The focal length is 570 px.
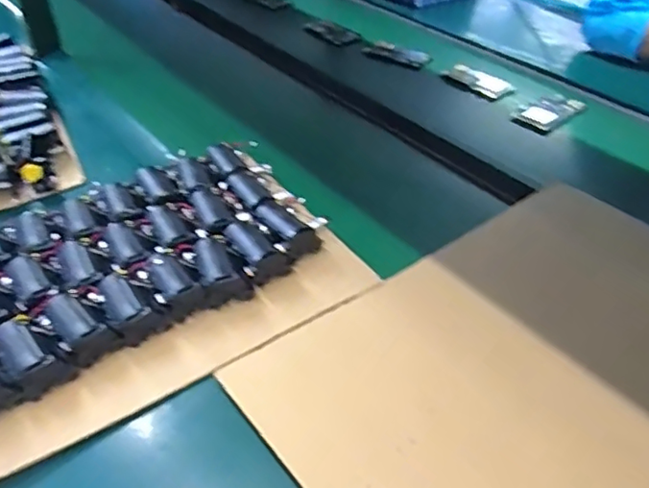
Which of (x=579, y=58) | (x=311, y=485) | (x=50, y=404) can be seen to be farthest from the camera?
(x=579, y=58)

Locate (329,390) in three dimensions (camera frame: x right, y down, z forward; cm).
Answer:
(0.5, 12.9, 50.0)

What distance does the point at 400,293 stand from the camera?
597 mm

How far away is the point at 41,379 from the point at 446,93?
795mm

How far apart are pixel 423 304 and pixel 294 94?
1.044m

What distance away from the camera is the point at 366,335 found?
55.5 cm

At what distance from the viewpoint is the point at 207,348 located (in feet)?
1.743

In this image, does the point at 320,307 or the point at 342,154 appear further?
the point at 342,154

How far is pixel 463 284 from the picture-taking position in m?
0.610

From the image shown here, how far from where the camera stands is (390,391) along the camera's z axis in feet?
1.684

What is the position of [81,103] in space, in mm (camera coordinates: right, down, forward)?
(-412, -238, 959)

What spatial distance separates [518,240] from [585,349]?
13.3 cm

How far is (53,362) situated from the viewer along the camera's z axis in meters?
0.485

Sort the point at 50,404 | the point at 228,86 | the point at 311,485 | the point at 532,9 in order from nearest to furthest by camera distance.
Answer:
the point at 311,485
the point at 50,404
the point at 532,9
the point at 228,86

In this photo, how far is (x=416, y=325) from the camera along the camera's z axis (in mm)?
575

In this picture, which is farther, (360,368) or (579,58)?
(579,58)

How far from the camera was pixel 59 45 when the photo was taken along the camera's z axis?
1.018 m

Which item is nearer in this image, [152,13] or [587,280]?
[587,280]

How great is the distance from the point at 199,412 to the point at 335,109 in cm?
115.6

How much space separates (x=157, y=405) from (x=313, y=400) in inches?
5.34

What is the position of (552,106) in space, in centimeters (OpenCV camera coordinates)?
(36.9, -22.3, 91.7)

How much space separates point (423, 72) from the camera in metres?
1.031

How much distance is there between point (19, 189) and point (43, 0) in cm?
43.5
